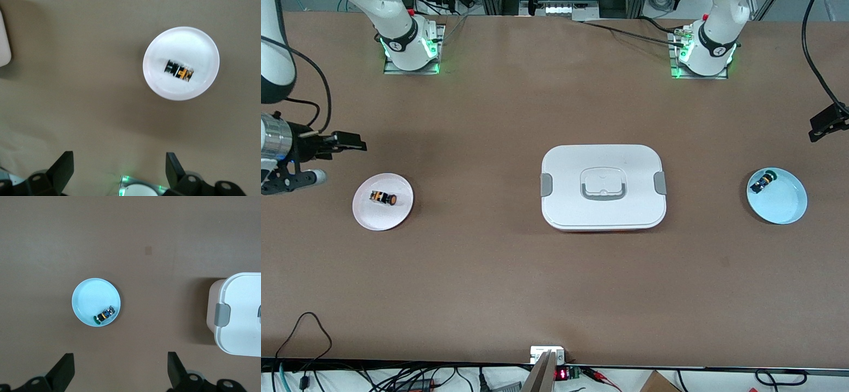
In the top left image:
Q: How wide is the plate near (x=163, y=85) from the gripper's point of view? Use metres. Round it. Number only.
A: 0.19
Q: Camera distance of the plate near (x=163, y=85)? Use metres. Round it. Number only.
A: 0.44
